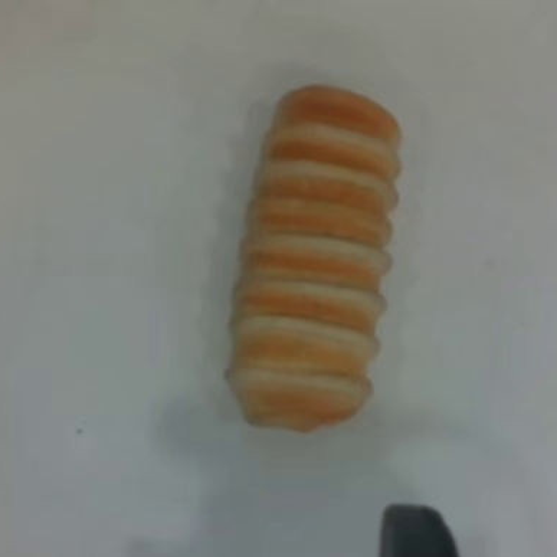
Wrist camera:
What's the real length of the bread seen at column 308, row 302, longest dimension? roughly 14.1 centimeters
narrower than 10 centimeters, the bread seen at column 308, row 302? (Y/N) Y
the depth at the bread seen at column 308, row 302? roughly 35.0 centimeters
